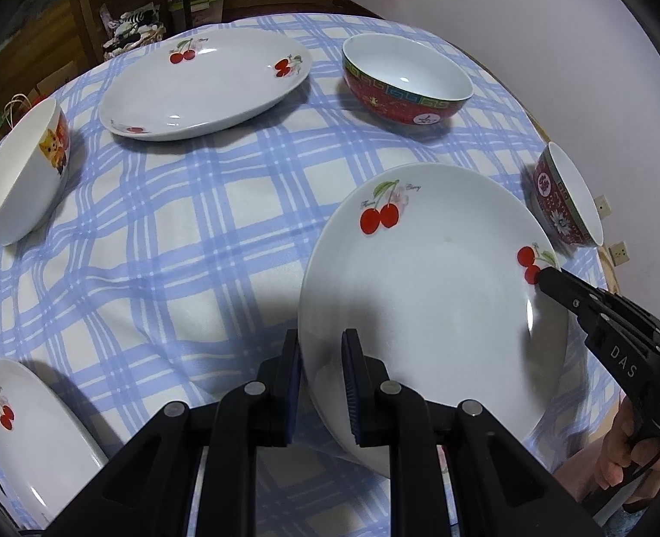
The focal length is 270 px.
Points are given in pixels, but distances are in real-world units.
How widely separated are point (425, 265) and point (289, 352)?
10.0 cm

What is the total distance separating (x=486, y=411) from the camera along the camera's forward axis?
6.3 centimetres

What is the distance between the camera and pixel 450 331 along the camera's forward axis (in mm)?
149

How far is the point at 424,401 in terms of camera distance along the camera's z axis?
7.0cm

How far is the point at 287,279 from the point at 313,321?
35 millimetres

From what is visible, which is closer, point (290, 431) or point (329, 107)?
point (290, 431)

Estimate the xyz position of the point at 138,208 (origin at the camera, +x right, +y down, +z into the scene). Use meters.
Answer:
(-0.121, -0.038, 0.133)

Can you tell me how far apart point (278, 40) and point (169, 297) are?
0.252 metres

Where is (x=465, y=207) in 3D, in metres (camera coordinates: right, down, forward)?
(0.090, -0.040, 0.158)

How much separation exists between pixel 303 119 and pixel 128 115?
0.160 meters

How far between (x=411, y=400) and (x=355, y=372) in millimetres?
24

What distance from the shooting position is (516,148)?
22.8 cm

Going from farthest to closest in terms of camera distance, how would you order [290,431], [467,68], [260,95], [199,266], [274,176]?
1. [467,68]
2. [260,95]
3. [274,176]
4. [199,266]
5. [290,431]

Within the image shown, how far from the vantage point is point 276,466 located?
113mm

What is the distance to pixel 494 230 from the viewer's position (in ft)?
0.527

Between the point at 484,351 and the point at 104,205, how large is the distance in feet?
0.900

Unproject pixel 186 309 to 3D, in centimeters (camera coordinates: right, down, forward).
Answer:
(-7.6, 2.2, 12.6)

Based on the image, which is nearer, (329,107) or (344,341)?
(344,341)

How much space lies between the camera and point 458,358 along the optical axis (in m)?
0.146

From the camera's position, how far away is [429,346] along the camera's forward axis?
5.70 inches

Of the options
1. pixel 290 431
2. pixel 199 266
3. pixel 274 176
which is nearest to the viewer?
pixel 290 431

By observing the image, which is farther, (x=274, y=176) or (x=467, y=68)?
(x=467, y=68)

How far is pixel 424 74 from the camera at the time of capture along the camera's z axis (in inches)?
7.49
